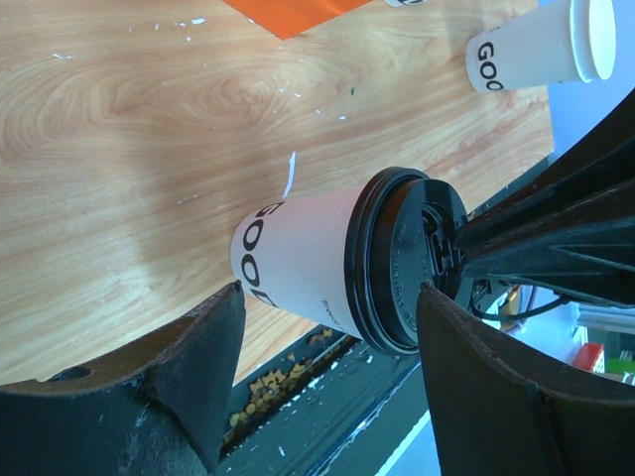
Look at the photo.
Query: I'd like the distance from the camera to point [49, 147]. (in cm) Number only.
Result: 19.8
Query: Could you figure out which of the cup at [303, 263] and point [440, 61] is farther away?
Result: point [440, 61]
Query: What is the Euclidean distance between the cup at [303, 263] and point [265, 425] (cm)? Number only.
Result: 14.5
